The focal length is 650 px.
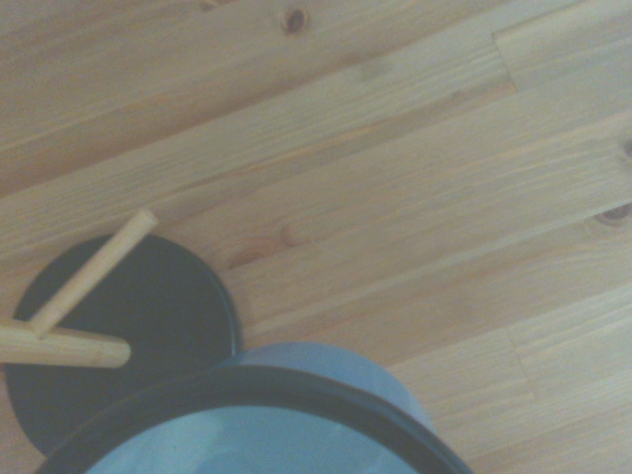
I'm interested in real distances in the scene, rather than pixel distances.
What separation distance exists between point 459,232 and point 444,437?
0.129m

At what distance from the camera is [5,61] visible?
0.492 m

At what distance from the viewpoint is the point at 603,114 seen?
426 mm

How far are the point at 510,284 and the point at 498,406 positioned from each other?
0.076m

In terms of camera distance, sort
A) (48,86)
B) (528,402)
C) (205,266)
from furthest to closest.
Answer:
(48,86) → (205,266) → (528,402)

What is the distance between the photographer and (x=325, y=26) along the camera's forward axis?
464mm

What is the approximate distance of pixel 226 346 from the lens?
0.416 m

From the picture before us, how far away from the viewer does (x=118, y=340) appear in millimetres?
422

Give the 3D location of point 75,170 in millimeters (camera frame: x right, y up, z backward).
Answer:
(-171, 47, -467)

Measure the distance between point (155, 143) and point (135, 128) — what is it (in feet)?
0.062

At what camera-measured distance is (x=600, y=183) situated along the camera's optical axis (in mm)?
417

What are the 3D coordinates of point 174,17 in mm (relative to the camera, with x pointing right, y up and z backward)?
(-103, 161, -480)

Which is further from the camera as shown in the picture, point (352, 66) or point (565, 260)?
point (352, 66)

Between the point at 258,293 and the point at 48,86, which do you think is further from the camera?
the point at 48,86

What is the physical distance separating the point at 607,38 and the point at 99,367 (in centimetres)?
39.2

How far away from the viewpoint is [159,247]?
43.6 cm

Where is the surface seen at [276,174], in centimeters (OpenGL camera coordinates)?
(-2.7, 4.3, -44.7)

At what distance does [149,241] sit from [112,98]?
0.115m

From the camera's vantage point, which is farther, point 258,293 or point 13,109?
point 13,109

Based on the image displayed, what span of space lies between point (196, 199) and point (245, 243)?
0.048m

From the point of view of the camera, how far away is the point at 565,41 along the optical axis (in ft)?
1.439

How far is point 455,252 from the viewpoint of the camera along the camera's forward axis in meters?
0.420

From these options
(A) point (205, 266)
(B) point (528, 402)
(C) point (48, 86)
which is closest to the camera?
(B) point (528, 402)
